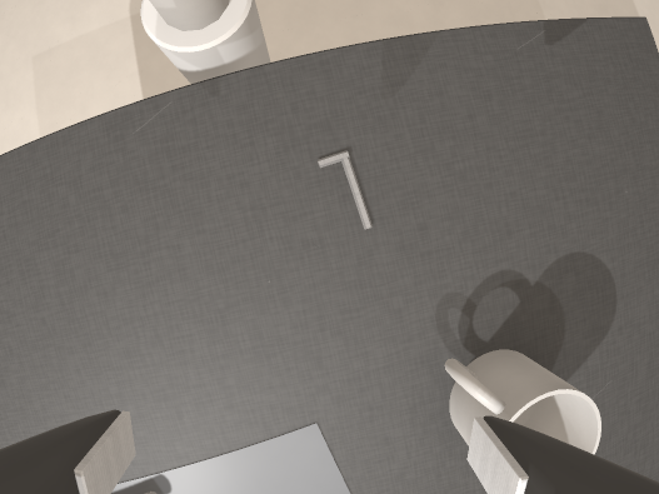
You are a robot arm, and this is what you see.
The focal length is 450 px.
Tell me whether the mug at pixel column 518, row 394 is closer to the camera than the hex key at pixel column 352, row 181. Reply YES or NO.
YES.
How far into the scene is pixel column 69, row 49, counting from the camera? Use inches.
34.7 inches.
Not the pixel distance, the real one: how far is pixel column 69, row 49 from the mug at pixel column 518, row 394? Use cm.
112.5 centimeters.
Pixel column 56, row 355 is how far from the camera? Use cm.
32.8 centimeters.
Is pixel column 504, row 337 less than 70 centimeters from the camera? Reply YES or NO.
YES.
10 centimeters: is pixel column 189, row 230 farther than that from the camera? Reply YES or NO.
YES.
